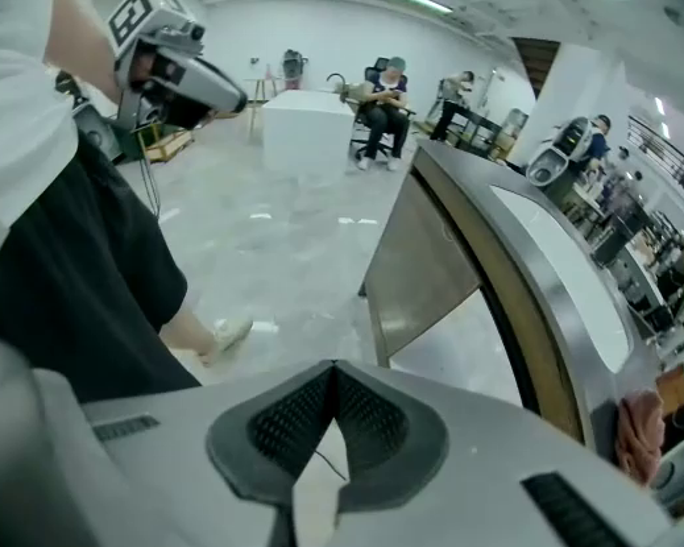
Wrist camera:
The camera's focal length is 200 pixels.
The depth of the door @ (x=422, y=264) is 0.470 metres.
The depth of pixel (x=472, y=338) is 0.983 metres.
The depth of pixel (x=295, y=228) is 1.270 metres.
